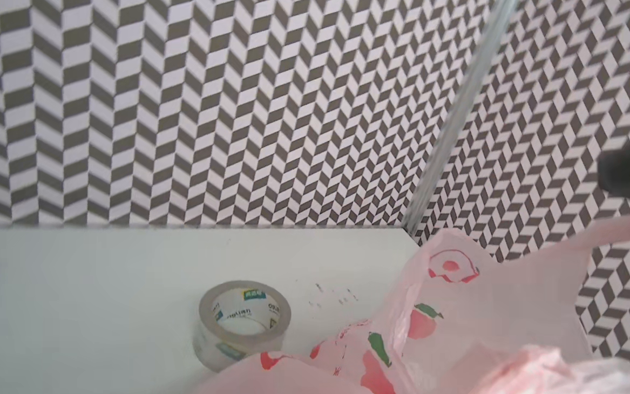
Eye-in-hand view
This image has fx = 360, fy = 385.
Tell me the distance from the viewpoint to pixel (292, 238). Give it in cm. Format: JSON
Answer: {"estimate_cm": 69}
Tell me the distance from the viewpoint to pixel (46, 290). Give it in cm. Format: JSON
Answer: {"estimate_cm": 47}
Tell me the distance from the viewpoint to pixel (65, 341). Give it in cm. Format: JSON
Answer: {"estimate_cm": 42}
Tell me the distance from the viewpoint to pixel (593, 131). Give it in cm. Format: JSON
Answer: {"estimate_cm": 55}
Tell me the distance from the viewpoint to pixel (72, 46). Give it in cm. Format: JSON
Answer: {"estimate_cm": 51}
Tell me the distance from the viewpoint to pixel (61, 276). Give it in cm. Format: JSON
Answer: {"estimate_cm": 50}
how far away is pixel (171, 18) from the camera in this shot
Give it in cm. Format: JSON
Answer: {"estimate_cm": 52}
